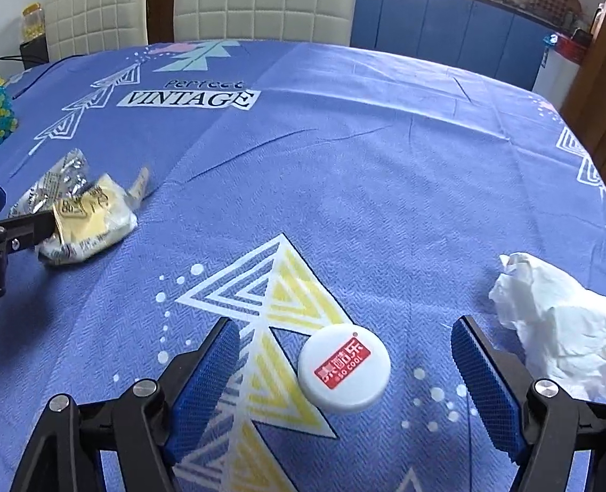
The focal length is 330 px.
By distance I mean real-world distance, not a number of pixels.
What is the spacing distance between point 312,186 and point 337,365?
0.12 metres

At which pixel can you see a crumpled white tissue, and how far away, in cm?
[566,325], 10.6 cm

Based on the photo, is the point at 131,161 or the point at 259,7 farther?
the point at 259,7

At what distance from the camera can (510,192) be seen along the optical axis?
0.709ft

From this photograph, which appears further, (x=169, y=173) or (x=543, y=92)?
(x=543, y=92)

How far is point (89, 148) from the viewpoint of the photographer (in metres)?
0.26

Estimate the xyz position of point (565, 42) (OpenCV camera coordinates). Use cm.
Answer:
(136.5, -111.3, 108.1)

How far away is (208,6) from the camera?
0.54 metres

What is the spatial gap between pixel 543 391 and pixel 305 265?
0.435 feet

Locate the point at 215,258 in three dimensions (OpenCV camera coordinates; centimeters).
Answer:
(-4.9, 0.7, 17.9)

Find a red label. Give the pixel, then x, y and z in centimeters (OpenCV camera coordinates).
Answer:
(345, 368), at (1.7, 5.1, 13.0)

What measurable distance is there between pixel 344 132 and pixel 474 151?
4.56 inches

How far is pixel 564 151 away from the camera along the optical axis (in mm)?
267

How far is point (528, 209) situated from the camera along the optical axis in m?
0.20

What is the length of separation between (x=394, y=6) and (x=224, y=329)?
117.58 inches

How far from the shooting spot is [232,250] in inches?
7.20

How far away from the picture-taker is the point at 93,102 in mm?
323

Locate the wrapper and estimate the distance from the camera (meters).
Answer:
(90, 224), 0.172 meters

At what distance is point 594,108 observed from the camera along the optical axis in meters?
1.10

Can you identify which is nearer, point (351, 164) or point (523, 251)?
point (523, 251)
